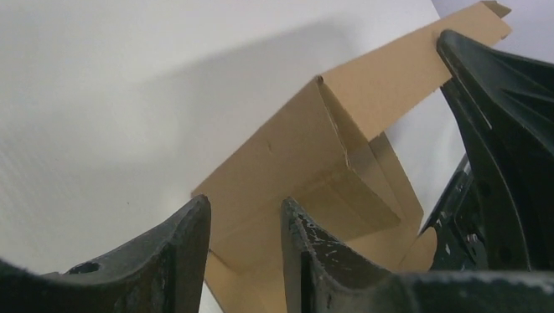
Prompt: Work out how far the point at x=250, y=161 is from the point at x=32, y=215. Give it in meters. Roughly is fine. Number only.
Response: 0.11

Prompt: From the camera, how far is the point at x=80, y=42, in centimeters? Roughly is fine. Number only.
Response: 20

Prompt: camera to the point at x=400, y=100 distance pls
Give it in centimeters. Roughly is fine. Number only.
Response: 15

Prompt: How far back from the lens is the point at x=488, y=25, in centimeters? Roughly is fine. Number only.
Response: 23

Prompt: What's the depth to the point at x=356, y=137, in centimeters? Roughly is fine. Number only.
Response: 13

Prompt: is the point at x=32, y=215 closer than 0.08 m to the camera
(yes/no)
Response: no

